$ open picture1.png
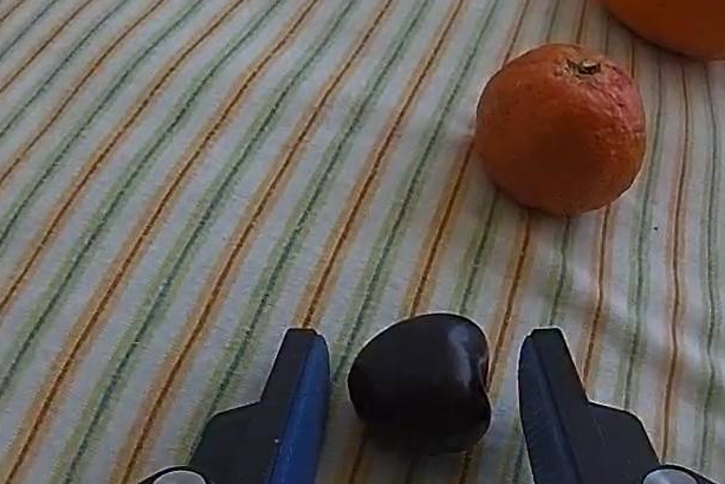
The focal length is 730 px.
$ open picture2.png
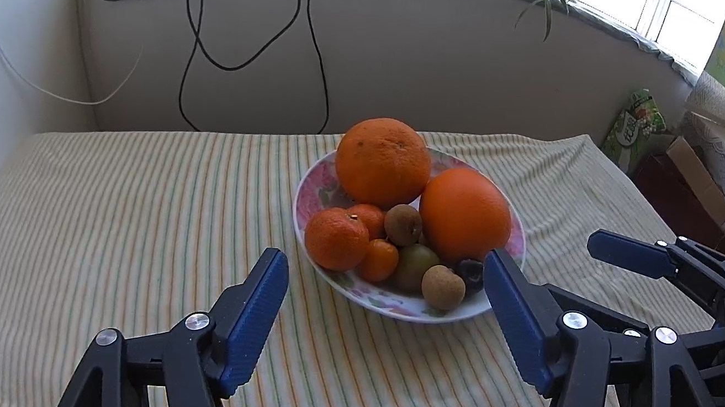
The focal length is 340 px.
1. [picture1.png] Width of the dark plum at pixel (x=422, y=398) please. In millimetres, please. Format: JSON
{"estimate_mm": 23}
